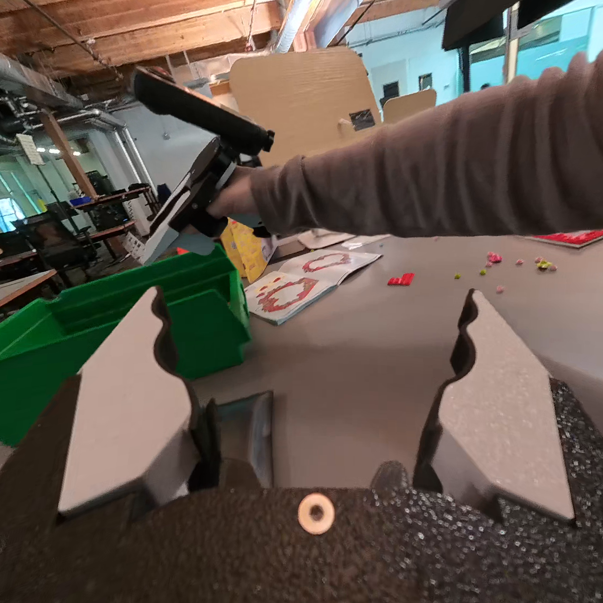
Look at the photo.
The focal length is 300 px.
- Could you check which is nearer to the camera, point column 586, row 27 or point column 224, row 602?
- point column 224, row 602
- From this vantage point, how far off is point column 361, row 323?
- 0.364 m
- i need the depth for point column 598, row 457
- 0.059 m
